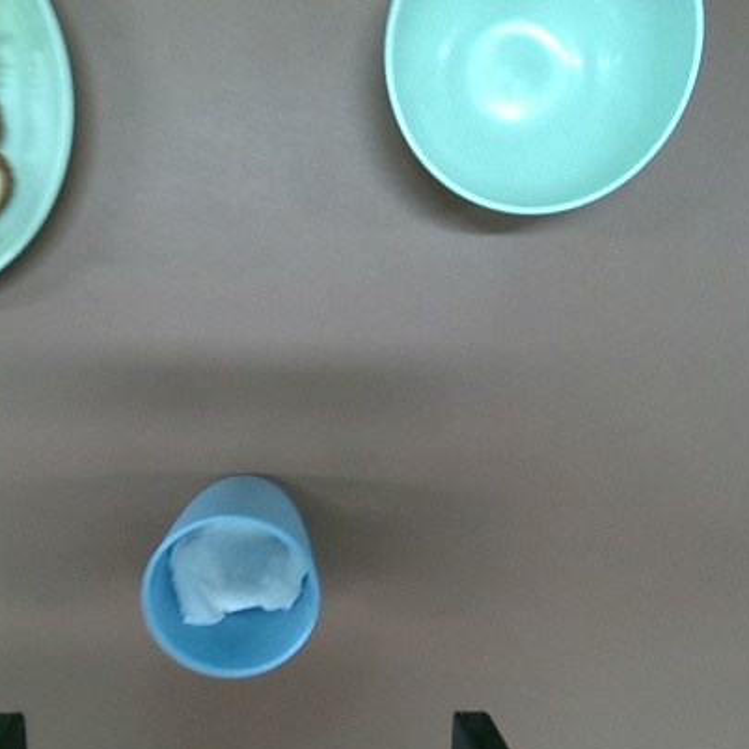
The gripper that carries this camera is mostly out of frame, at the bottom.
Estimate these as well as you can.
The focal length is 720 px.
> Sighting down the gripper, is the white tissue within 5 centimeters of that line? Write 1 for yes and 0 for no.
1
> how far r the fingers from the mint-green bowl seen at 531,103
(in cm) No need to be exact.
32 centimeters
> Could you estimate how far the blue cup is from the fingertips of the gripper? (in cm) No need to be exact.
19 centimeters
> Going 10 centimeters along the direction the fingers point: short of the white tissue still? Write 1 for yes and 0 for no.
1
